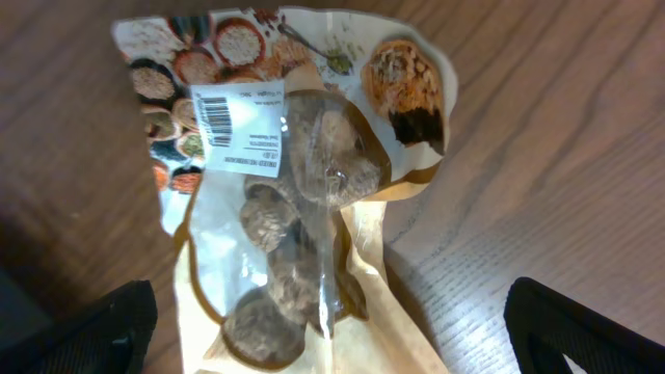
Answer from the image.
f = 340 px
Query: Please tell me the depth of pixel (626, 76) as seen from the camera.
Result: 5.9 inches.
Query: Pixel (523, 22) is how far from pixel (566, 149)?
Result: 2.4 inches.
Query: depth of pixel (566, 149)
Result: 6.2 inches.
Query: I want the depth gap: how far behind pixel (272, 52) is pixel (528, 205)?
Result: 1.0 inches.
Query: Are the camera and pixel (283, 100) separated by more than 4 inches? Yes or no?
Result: Yes.
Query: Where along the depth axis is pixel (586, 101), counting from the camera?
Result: 6.0 inches.
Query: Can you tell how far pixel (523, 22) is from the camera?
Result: 5.8 inches.
